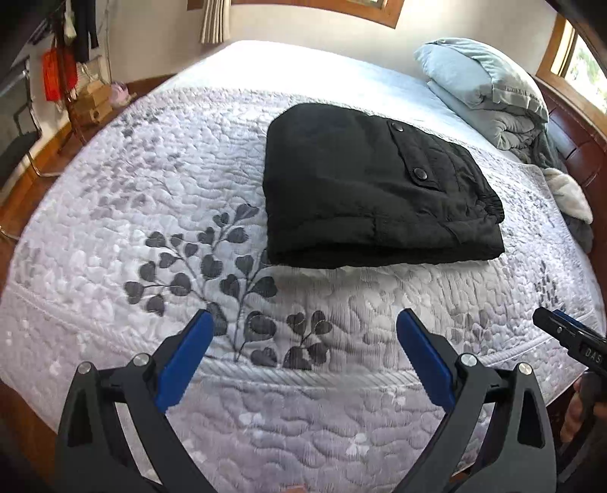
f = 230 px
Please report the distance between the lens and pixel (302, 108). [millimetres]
Its depth is about 268 mm.
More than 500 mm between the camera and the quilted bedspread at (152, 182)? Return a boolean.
False
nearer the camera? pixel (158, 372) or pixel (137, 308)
Pixel (158, 372) is in front.
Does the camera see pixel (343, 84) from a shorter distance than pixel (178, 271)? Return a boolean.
False
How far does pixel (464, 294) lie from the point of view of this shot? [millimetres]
About 241 mm from the camera.
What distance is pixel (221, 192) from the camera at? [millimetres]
Around 257 mm.
